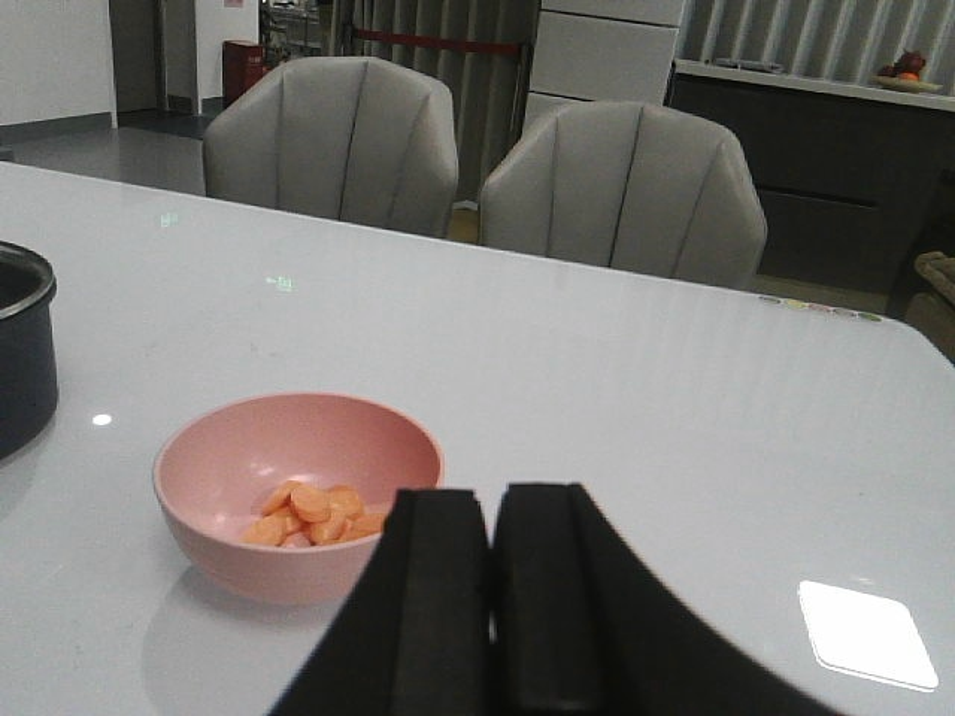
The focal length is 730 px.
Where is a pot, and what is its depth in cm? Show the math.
Location: (35, 396)
Opposite edges: (29, 249), (29, 440)
Apparent size = 440 - 249 = 191 px
True size ≈ 11.8 cm
Distance from the camera = focal length * true size / apparent size = 730 * 11.8 / 191 = 45.1 cm
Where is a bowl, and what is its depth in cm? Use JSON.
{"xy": [227, 461], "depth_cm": 38.6}
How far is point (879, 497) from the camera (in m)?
0.497
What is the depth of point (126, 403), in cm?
48.5
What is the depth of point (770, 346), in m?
0.729
